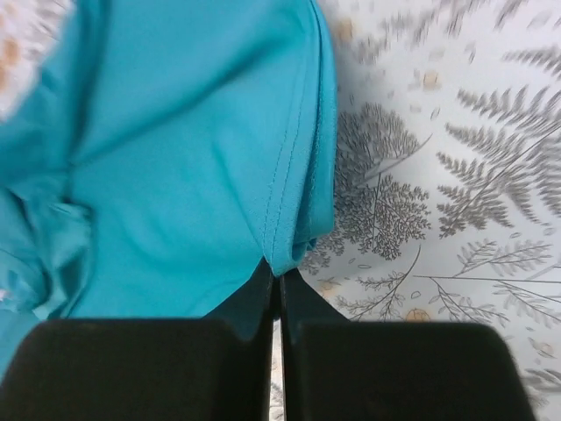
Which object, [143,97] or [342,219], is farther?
[143,97]

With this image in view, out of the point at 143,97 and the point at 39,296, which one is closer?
the point at 143,97

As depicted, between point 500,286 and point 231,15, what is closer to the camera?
point 500,286

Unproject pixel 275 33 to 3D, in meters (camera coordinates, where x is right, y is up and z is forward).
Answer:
(-0.004, 0.125, 0.236)

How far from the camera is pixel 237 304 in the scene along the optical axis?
8.8 cm

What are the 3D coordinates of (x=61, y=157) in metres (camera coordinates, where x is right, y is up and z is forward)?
(-0.224, 0.058, 0.348)

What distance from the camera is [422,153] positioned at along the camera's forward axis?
8.66 inches

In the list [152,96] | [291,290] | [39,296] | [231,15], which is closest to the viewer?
[291,290]

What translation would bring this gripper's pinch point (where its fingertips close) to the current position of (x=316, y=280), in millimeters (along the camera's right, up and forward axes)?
(29, -31, 115)

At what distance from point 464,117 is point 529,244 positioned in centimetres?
8.5

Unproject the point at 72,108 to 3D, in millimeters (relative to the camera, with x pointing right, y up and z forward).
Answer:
(-196, 100, 321)

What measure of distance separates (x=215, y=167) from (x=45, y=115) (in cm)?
17.9

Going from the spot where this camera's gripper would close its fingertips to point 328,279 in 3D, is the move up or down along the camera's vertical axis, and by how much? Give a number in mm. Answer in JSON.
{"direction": "down", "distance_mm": 30}

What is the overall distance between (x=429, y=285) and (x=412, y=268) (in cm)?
1.6

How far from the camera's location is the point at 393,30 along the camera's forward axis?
216mm

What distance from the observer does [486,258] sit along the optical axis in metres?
0.214

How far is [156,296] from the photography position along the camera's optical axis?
12.35 inches

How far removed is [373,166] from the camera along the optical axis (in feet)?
0.768

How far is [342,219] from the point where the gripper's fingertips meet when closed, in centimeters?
11.1

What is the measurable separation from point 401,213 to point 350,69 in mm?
103

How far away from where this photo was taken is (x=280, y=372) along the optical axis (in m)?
0.050

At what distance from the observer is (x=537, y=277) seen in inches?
8.01

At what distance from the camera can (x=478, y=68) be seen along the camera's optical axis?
0.200 meters

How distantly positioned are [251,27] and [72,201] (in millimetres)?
263

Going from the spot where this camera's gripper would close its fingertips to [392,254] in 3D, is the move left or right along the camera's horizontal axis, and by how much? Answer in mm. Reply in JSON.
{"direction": "right", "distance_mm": 78}

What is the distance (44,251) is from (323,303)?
1.270 ft

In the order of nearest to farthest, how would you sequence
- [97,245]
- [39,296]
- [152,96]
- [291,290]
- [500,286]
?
[291,290]
[500,286]
[152,96]
[97,245]
[39,296]
